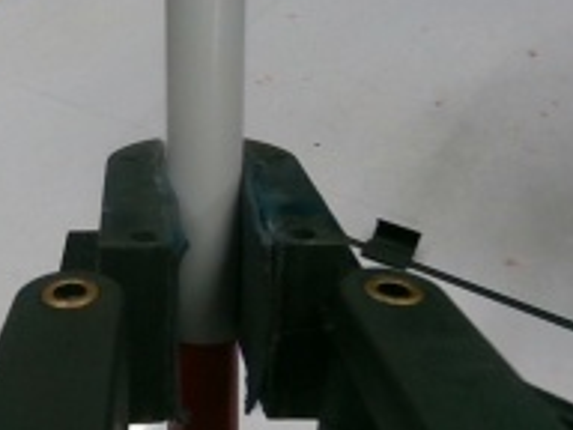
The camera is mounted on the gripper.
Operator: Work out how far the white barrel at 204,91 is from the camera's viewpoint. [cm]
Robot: 7.9cm
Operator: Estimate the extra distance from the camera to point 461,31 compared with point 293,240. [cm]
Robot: 30.4cm
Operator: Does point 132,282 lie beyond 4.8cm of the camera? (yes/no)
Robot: yes
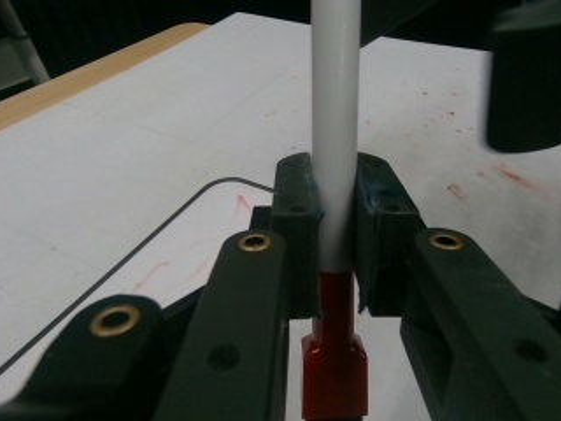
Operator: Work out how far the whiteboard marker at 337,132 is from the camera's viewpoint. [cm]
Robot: 7.7cm
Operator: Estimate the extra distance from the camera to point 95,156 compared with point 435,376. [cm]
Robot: 22.7cm
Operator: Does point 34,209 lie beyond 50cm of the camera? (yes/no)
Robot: no
